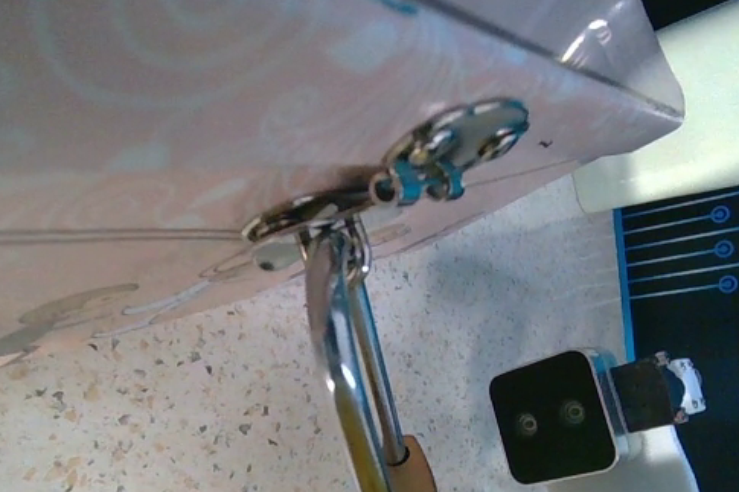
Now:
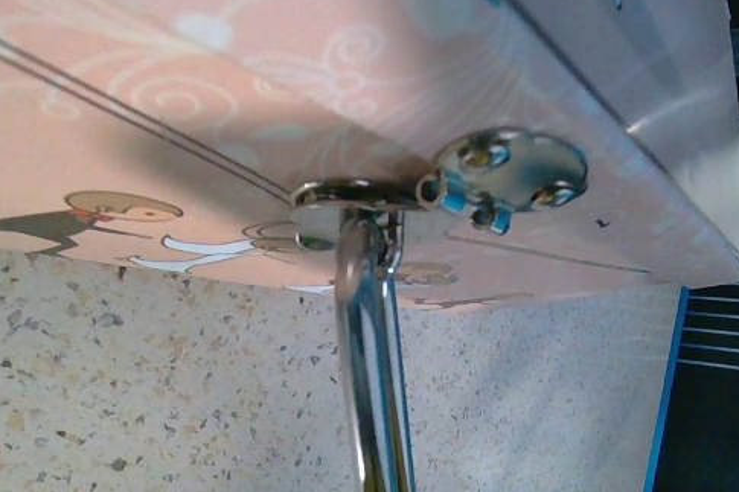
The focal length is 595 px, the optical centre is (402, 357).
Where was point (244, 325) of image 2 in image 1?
[147, 419]
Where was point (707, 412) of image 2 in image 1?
[673, 340]
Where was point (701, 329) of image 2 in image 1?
[644, 262]
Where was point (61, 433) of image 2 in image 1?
out of view
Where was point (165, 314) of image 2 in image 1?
[42, 440]
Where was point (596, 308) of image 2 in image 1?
[536, 274]
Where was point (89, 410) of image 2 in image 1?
out of view
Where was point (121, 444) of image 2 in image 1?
out of view
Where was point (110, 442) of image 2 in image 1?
out of view
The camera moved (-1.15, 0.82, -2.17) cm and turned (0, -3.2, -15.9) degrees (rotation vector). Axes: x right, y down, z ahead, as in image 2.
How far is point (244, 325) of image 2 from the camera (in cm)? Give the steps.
In image 1: (147, 419)
Lens distortion: small
Corrected for the turn = (147, 419) rotated by (0, 3.2, 15.9) degrees = (178, 352)
Disparity in x = 178 - 244 = -66 px
Pixels from centre = 178 - 402 = -224 px
Depth = (focal length · move right - pixels from centre · move ahead) / disparity = (595 · (-1.15) - (-224) · (-2.17)) / (-66) = (-684.25 - 486.08) / (-66) = -1170.33 / (-66) = 17.7 cm
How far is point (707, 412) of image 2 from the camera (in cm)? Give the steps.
In image 1: (673, 340)
Lens distortion: small
Corrected for the turn = (673, 340) rotated by (0, 3.2, 15.9) degrees = (708, 421)
Disparity in y = 421 - 412 = 9 px, too small to triangulate
Depth by eye ≈ 63.3 cm
